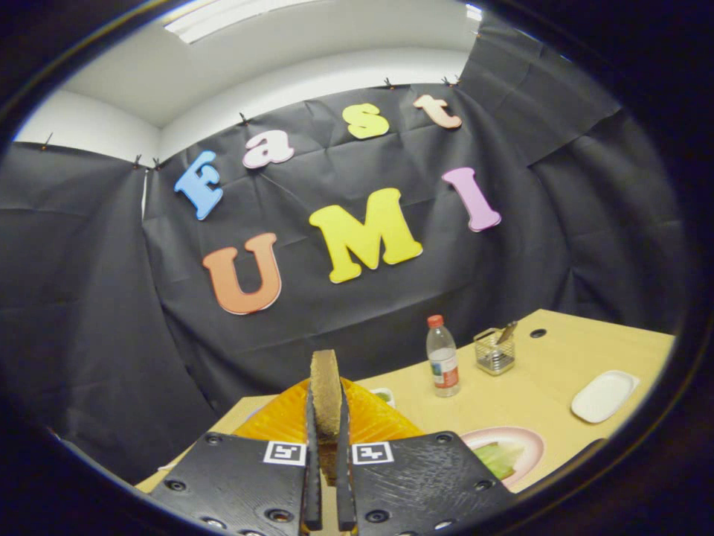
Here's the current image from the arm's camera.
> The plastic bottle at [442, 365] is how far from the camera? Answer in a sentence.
I'd say 45.9 cm.
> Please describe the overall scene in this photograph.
The photograph shows a gripper with black and orange parts holding a brownish item above a light-coloured table. On the table are a bottle, a small wire basket and some dishes. Behind it hangs dark fabric decorated with large, colourful letters.
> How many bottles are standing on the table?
There is one bottle standing on the table.
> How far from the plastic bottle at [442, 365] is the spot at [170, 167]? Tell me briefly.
Approximately 145.2 cm.
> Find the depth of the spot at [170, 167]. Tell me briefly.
About 83.0 cm.
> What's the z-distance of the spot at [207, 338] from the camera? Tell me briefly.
Close to 74.9 cm.
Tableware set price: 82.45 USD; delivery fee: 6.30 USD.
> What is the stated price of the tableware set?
82.45 USD
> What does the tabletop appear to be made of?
The tabletop appears to be made of light-coloured wood or a wood-effect material.
